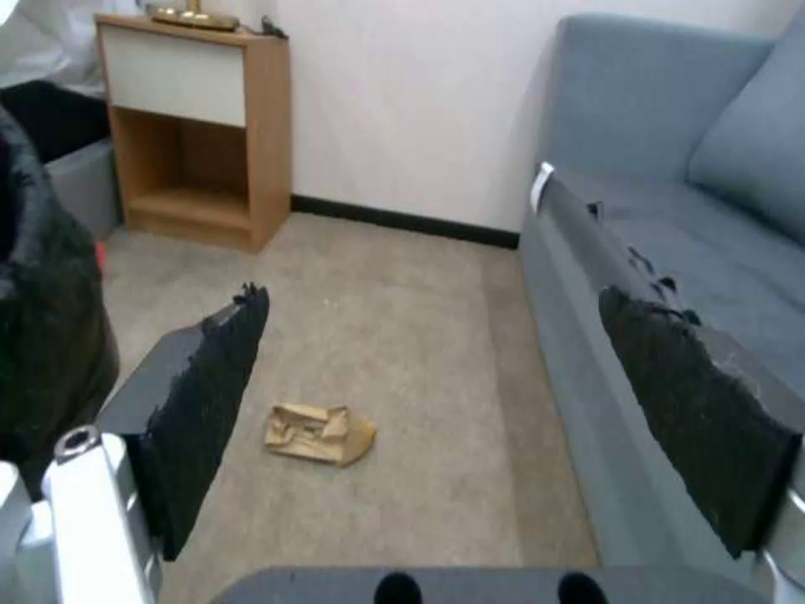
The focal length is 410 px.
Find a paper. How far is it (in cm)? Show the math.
Location: (319, 432)
Opposite edges: (267, 422), (373, 442)
Span in pixels = sqrt((373 - 267)**2 + (442 - 422)**2) = 108 px
Physical span ~ 17.8 cm
Distance from the camera = focal length * physical span / span in pixels = 410 * 17.8 / 108 = 67.6 cm
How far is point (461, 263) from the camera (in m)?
1.328
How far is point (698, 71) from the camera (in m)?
1.075
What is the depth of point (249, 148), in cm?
110.8
